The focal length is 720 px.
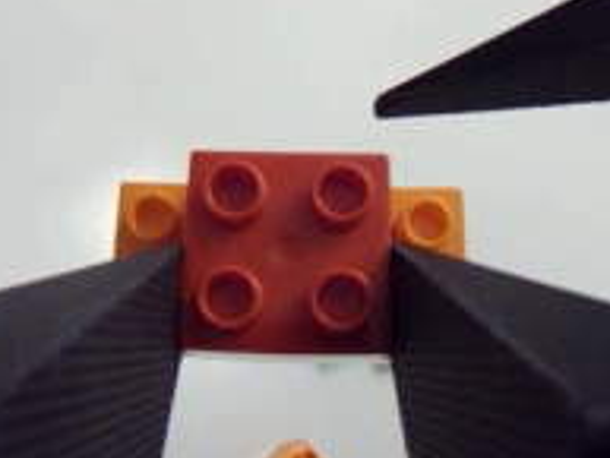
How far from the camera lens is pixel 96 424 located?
6.9cm

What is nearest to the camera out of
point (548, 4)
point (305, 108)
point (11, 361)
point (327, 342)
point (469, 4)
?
point (11, 361)

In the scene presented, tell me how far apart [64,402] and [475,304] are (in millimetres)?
40

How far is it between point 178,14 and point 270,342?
0.333 meters

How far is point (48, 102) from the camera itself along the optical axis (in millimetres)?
328

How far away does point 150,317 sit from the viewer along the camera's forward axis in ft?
0.303

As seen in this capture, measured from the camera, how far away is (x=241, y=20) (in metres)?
0.430

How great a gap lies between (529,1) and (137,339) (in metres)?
0.693

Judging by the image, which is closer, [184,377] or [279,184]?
[279,184]

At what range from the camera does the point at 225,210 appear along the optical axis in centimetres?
11.3

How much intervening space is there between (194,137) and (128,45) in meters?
0.063

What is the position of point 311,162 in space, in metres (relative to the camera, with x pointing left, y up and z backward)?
(-0.001, 0.010, -0.114)

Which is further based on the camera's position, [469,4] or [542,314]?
[469,4]

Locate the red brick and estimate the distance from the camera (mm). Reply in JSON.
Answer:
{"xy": [286, 247], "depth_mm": 112}

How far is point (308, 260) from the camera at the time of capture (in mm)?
112

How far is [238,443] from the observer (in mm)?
311

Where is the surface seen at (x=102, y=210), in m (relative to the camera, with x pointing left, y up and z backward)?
(0.093, 0.007, -0.323)

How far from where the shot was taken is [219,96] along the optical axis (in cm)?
39.4
